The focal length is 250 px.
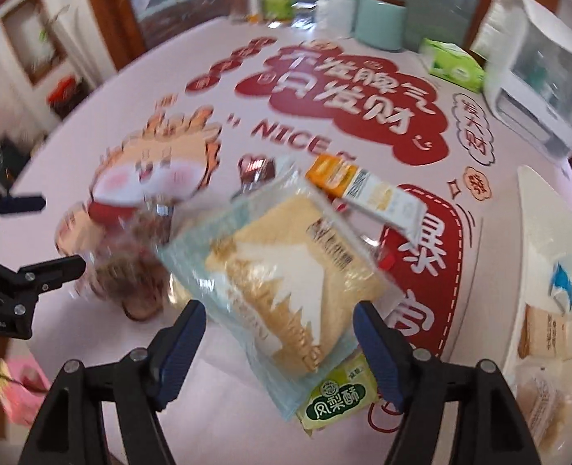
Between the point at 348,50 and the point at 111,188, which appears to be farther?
the point at 348,50

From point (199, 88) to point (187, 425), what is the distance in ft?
1.375

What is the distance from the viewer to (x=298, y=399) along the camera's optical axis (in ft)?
0.449

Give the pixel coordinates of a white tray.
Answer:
(541,217)

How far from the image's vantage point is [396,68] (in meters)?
0.367

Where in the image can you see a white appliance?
(545, 90)

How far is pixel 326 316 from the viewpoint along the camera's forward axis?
0.147 metres

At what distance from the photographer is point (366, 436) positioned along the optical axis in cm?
13.9

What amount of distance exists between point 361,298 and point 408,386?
0.097 metres

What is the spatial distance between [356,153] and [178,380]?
25.8 centimetres

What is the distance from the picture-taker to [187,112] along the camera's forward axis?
0.297 meters

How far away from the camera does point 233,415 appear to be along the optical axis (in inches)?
5.86

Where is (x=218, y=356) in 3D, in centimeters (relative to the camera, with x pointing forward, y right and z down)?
(17.0, -5.1, 9.4)

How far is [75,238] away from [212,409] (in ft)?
0.771

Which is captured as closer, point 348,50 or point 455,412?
point 455,412

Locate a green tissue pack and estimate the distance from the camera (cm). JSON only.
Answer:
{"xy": [455, 63], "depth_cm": 32.3}

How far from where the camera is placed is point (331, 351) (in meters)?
0.150

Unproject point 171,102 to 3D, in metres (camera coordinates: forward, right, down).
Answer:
(0.312, -0.169, -0.196)

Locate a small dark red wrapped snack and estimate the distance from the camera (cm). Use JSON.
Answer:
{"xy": [256, 170], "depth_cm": 24.6}

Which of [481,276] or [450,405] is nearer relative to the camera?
[450,405]

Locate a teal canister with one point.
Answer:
(381, 22)

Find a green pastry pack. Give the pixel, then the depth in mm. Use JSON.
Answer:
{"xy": [336, 397], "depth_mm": 142}

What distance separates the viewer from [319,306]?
0.488 ft
